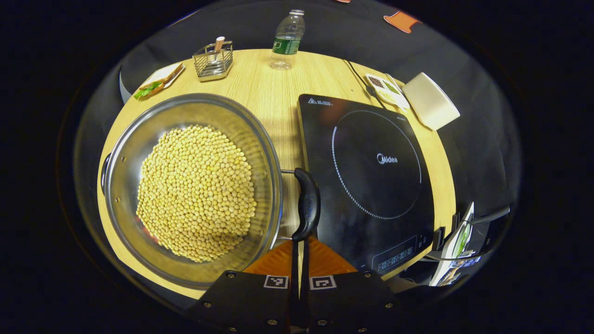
Is point (237, 192) less than 8.7 cm from the camera? Return a boolean. False
Order point (213, 135) and point (285, 138) by distance to the camera: which is closest? point (213, 135)
is the camera less than 6 cm away from point (384, 227)
Return a boolean. False
In three-dimensional space, how far apart are point (285, 138) and point (213, 135)? Answer in cm. Just the number. 10.4
